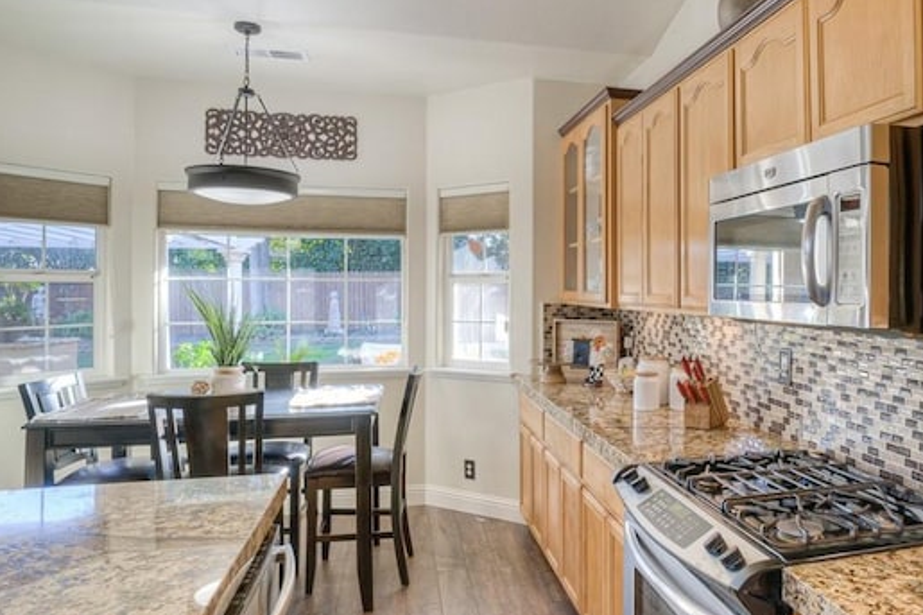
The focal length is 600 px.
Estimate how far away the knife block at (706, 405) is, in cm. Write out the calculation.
Edge pixels: (709, 379), (709, 429)
True size ≈ 19.2 cm
Size in pixels = 429 - 379 = 50 px
Distance = focal length × true size / size in pixels = 600 × 19.2 / 50 = 230.4 cm
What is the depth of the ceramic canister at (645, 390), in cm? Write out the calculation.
Edge pixels: (646, 371), (646, 410)
True size ≈ 16.9 cm
Size in pixels = 410 - 371 = 39 px
Distance = focal length × true size / size in pixels = 600 × 16.9 / 39 = 260.0 cm
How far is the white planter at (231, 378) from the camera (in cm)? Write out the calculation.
Edge pixels: (211, 380), (247, 380)
True size ≈ 17.5 cm
Size in pixels = 247 - 211 = 36 px
Distance = focal length × true size / size in pixels = 600 × 17.5 / 36 = 291.7 cm
